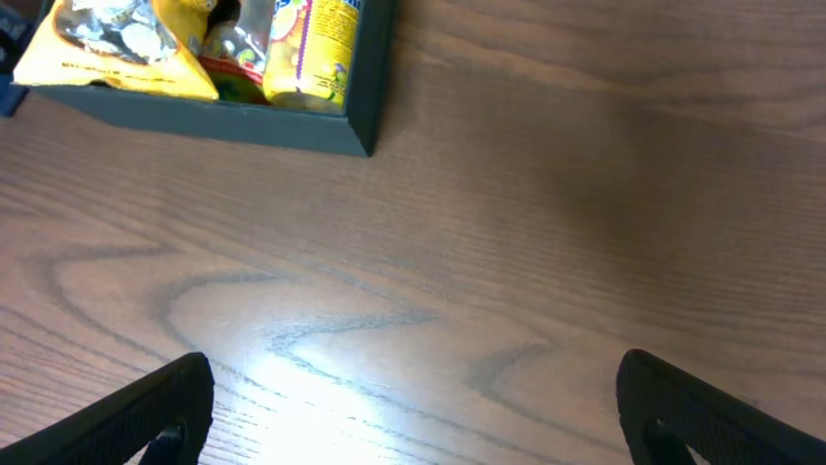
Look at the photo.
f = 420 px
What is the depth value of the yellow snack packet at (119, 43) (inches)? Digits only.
9.5

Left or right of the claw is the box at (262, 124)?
left

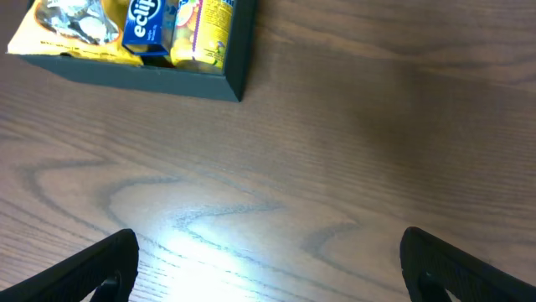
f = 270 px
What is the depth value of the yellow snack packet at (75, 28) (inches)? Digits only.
9.5

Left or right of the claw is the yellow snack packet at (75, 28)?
left

